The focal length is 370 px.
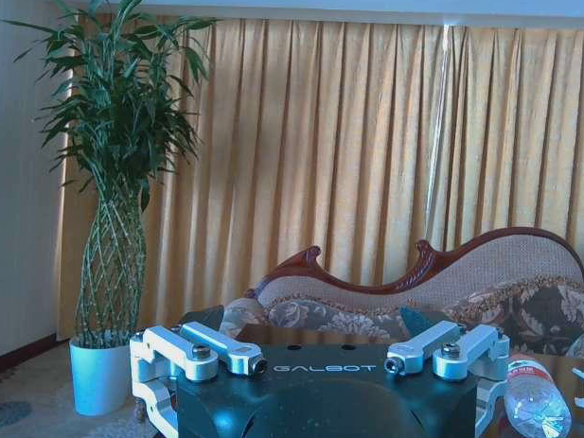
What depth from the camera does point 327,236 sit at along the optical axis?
2.502 meters

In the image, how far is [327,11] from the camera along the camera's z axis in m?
2.361

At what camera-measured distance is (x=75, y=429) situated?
5.537 ft

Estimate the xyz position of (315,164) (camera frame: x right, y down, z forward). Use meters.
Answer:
(0.158, -0.367, 2.508)

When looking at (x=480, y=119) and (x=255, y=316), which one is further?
(x=480, y=119)

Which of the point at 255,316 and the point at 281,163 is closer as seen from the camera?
the point at 255,316

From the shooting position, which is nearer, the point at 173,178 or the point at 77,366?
the point at 77,366

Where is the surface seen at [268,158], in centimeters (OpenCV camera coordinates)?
(-16.0, -41.0, 253.7)

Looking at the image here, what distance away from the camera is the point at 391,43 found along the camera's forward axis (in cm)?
246.1

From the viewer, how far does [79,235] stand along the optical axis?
8.588ft

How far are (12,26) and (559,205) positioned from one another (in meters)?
3.467

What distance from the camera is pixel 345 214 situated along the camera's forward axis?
2.470 metres

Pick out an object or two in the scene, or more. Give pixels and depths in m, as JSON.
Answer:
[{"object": "bottle", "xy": [536, 402], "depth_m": 0.424}]

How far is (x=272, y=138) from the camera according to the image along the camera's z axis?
253.3 centimetres

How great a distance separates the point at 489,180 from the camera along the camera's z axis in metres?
2.436

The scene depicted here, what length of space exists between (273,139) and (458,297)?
150.8 centimetres

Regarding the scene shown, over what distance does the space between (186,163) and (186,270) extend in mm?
736

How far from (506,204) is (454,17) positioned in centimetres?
122.4
